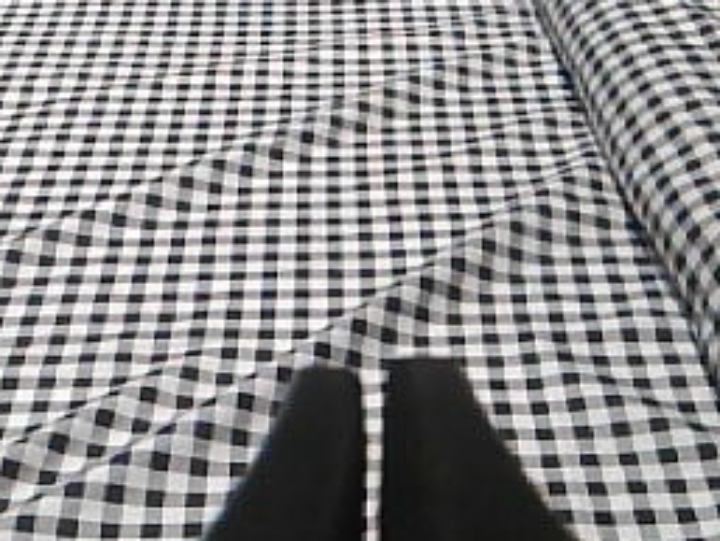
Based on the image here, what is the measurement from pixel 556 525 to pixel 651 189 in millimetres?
820

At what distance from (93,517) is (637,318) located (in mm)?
345

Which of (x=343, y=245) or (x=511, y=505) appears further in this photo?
(x=343, y=245)

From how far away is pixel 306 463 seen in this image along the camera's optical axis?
0.319ft

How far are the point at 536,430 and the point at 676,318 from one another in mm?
134

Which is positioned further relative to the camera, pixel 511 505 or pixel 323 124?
pixel 323 124

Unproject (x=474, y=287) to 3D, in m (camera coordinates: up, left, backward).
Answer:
(-0.011, -0.073, -0.881)

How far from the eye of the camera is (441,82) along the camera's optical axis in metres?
1.100

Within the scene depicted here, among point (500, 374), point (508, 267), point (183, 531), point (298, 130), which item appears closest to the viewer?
point (183, 531)

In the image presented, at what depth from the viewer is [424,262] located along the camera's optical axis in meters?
0.902

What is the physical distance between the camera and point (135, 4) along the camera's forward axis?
1248 millimetres

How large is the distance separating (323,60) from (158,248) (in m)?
0.292

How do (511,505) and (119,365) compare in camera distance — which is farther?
(119,365)

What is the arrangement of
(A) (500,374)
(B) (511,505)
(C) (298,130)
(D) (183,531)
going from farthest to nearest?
(C) (298,130) > (A) (500,374) > (D) (183,531) > (B) (511,505)

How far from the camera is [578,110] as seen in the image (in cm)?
105.4

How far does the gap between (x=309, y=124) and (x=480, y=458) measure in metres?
0.959

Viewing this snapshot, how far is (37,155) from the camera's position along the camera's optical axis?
1024 mm

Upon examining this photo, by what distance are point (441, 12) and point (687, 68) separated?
1.039 ft

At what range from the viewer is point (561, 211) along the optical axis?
936mm

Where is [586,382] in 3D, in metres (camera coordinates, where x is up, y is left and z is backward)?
(-0.064, -0.131, -0.805)

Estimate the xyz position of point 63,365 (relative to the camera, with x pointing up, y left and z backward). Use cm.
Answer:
(-5.5, 17.4, -82.5)

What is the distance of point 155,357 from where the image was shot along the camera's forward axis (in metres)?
0.831

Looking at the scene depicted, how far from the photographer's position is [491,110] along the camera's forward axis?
105.9 centimetres
